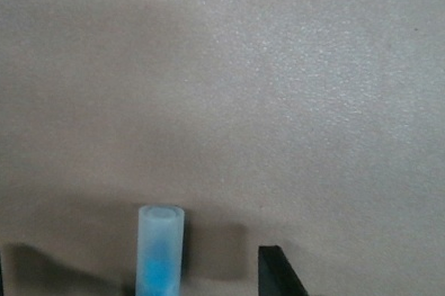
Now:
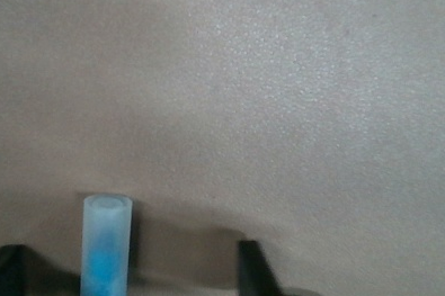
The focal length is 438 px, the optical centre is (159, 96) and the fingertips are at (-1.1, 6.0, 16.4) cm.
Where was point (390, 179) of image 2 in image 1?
[434, 188]
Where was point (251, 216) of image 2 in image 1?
[298, 225]
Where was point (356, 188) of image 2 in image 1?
[400, 197]
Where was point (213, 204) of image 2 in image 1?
[259, 212]
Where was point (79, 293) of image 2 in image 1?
out of view
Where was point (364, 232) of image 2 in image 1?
[409, 240]
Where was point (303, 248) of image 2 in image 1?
[349, 255]
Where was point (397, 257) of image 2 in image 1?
[442, 265]
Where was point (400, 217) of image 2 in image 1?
out of view
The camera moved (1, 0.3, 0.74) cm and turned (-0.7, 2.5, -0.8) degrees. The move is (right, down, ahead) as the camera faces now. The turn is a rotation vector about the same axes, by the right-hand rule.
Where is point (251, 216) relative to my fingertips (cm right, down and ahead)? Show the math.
Match in image 1: (298, 225)
Lens distortion: small
Without the rotation = (298, 225) rotated by (0.7, -2.5, 0.8) degrees = (275, 219)
Shift in x = 275 − 251 = 24 px
Pixels from centre = 275 − 159 = 116 px
Depth = (focal length × move right − pixels from centre × move ahead) ÷ shift = (438 × 1 − 116 × 0.74) ÷ 24 = (438 − 85.84) ÷ 24 = 352.16 ÷ 24 = 14.7 cm
Right of the camera = (x − centre x) × depth ÷ focal length = (251 − 159) × 14.7 ÷ 438 = 3.1 cm
Down from the camera = (y − centre y) × depth ÷ focal length = (216 − 96) × 14.7 ÷ 438 = 4.0 cm
Offset = (right, down, depth) − fingertips = (3.1, 4.0, 14.7) − (-1.1, 6.0, 16.4) = (4.2, -2.0, -1.7) cm
Between the fingers? no
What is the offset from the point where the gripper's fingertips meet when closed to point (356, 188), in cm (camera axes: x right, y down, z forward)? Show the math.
Match in image 1: (400, 197)
Lens distortion: small
Without the rotation = (400, 197) rotated by (0.7, -2.5, 0.8) degrees = (374, 192)
Shift in x = 374 − 356 = 18 px
Pixels from centre = 374 − 159 = 215 px
Depth = (focal length × move right − pixels from centre × move ahead) ÷ shift = (438 × 1 − 215 × 0.74) ÷ 18 = (438 − 159.1) ÷ 18 = 278.9 ÷ 18 = 15.5 cm
Right of the camera = (x − centre x) × depth ÷ focal length = (356 − 159) × 15.5 ÷ 438 = 7.0 cm
Down from the camera = (y − centre y) × depth ÷ focal length = (188 − 96) × 15.5 ÷ 438 = 3.3 cm
Offset = (right, down, depth) − fingertips = (7.0, 3.3, 15.5) − (-1.1, 6.0, 16.4) = (8.1, -2.7, -0.9) cm
Between the fingers? no
